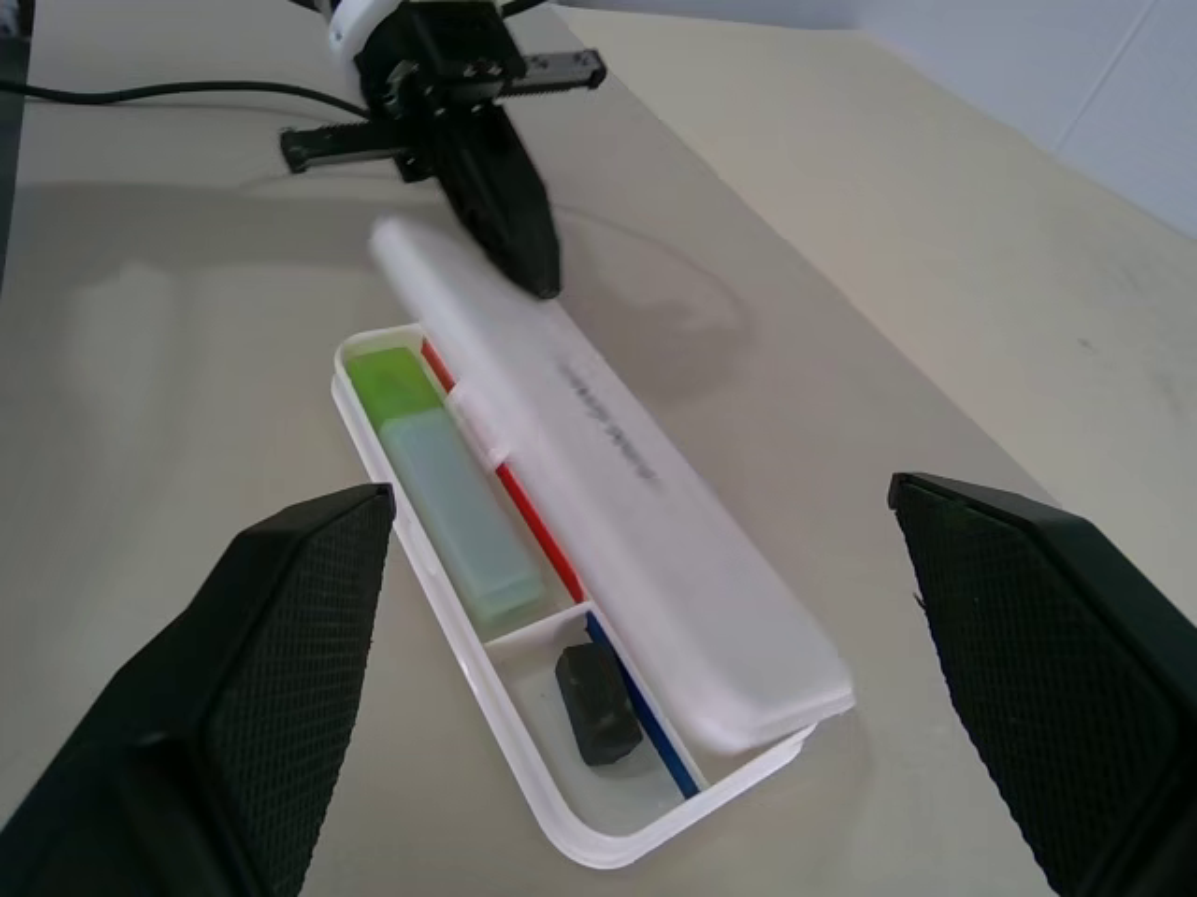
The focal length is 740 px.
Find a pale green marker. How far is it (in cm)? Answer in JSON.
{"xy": [489, 561], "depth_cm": 22.6}
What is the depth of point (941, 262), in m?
0.450
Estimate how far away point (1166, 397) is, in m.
0.394
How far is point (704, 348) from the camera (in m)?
0.342
